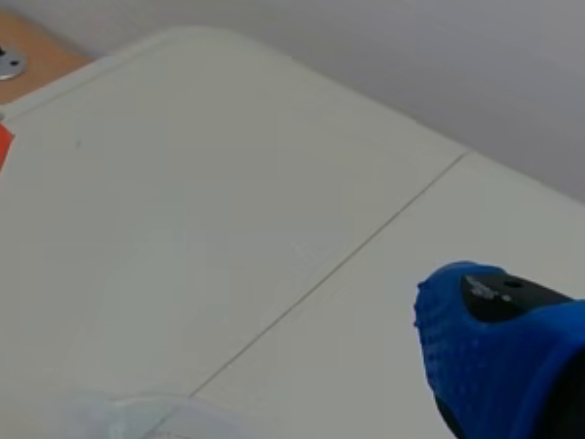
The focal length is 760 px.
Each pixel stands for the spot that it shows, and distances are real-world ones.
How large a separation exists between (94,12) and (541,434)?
3.132ft

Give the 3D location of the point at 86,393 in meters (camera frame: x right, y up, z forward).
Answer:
(-0.107, -0.090, 0.381)

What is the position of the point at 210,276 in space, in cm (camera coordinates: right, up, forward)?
(-4.9, -3.4, 45.4)

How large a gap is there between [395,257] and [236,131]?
15.4cm

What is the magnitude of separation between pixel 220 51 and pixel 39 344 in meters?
0.32

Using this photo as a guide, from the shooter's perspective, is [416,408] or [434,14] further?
[434,14]

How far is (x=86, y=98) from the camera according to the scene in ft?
1.83

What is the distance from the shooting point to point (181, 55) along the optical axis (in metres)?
0.62

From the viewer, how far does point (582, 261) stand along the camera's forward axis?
51.2cm

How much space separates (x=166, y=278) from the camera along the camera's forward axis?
44.7cm

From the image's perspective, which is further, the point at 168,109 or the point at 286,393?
the point at 168,109

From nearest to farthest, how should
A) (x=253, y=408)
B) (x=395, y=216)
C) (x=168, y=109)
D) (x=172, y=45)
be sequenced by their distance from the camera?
(x=253, y=408)
(x=395, y=216)
(x=168, y=109)
(x=172, y=45)

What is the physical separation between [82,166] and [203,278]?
12.6 centimetres

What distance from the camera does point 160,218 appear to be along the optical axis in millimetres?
484

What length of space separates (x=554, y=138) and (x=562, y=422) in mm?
638

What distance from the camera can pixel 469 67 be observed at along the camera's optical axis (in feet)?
2.32

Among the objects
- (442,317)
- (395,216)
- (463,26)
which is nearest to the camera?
(442,317)

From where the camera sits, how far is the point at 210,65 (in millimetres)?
618

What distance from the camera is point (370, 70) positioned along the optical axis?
77.0cm

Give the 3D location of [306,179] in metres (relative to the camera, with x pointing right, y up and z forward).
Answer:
(0.008, 0.027, 0.534)

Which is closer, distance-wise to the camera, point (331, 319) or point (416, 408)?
point (416, 408)

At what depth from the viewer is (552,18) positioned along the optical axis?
0.65 meters

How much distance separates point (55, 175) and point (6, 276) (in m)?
0.09
